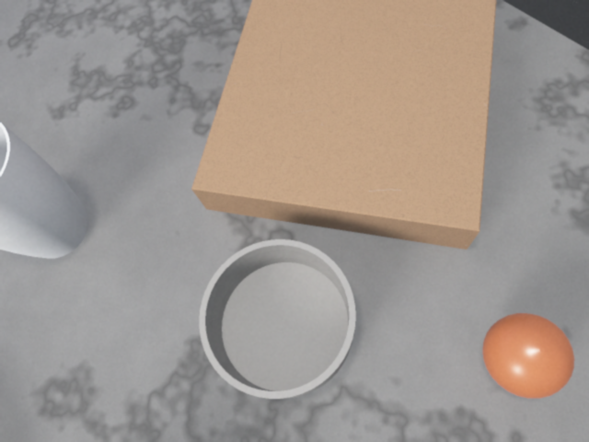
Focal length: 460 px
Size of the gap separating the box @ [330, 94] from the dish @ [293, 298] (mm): 22 millimeters
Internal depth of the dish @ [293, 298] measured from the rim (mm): 29 millimeters
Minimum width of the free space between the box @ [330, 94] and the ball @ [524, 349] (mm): 43 millimeters
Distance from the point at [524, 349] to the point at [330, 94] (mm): 175 millimeters
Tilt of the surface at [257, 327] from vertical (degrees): 90 deg
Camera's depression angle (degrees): 67 deg
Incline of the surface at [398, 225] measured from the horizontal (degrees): 90 deg
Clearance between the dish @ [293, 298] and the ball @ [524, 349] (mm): 64 millimeters
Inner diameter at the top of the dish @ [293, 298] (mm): 74 millimeters
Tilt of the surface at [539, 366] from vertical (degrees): 68 deg
